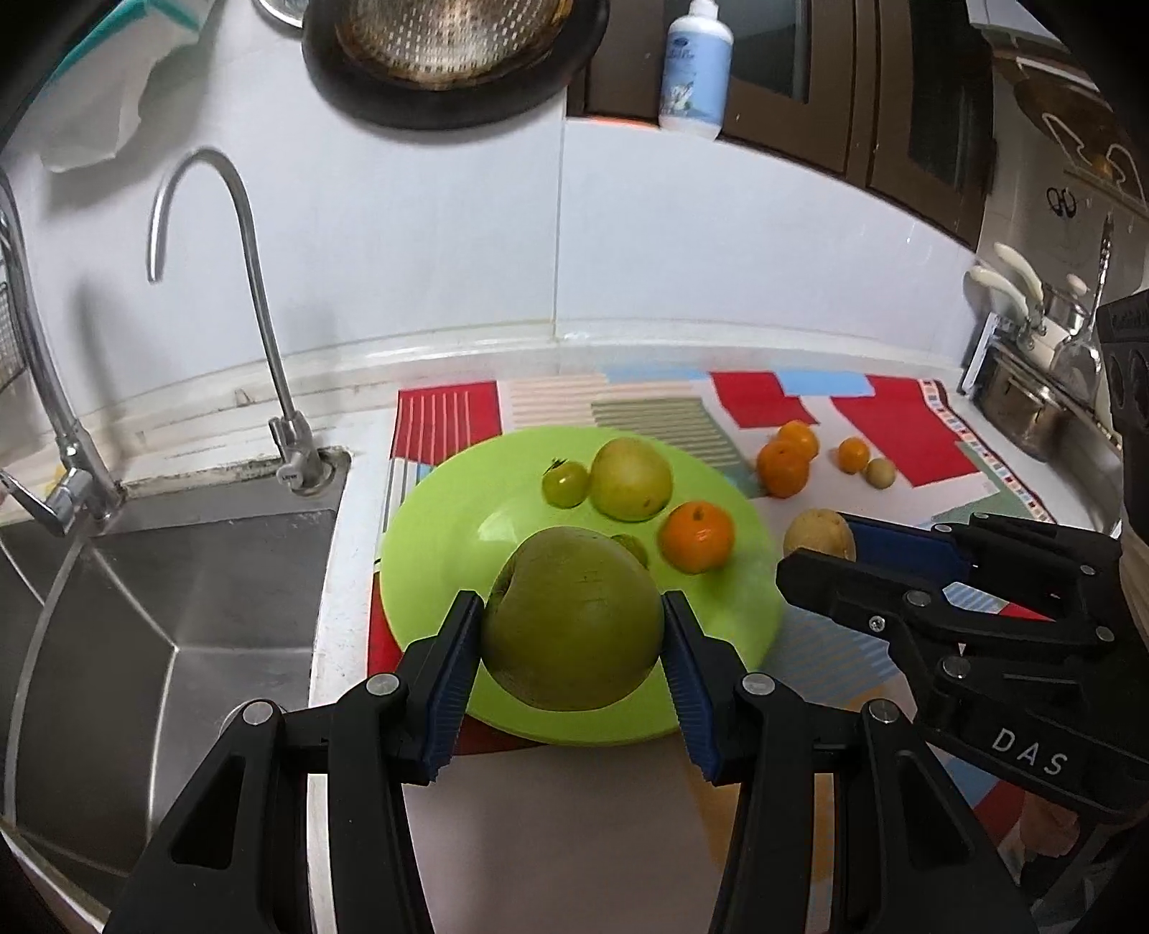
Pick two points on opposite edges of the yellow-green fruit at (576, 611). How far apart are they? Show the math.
Physical size ≈ 4.5 cm
Opposite edges: (552, 710), (597, 532)
Size in the image = √((597 - 552)² + (710 - 532)²) = 184 px
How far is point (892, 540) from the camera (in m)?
0.12
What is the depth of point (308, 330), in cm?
32.6
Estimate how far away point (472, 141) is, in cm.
25.7
